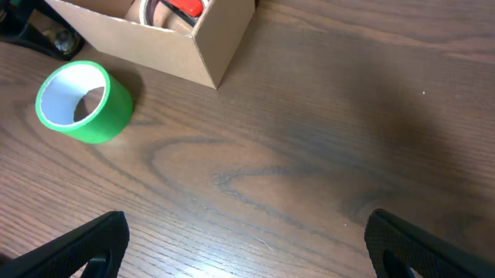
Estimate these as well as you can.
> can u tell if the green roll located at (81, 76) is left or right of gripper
It's left for the green roll located at (81, 76).
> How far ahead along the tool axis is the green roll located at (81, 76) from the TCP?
23.8 centimeters forward.
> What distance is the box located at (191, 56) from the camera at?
Approximately 26.0 centimeters.
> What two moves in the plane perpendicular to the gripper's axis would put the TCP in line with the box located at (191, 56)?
I'd say 5.7 centimeters to the left and 4.0 centimeters up.
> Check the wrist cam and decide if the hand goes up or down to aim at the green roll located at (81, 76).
Shift up.
